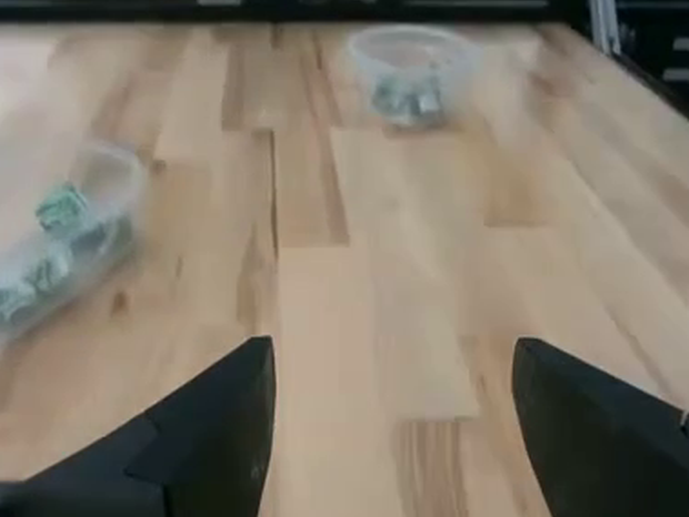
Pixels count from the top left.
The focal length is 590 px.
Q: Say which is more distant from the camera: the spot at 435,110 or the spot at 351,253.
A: the spot at 435,110
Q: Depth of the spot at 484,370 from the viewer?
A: 27.8 centimetres
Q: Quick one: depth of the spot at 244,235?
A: 33.5 centimetres
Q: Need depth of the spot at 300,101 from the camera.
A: 44.4 centimetres
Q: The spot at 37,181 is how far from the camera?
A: 35.9 centimetres
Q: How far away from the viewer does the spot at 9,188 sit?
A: 35.2 centimetres
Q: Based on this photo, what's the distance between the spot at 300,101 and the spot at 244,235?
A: 15.3 centimetres
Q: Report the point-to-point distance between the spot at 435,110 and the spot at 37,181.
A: 28.2 centimetres
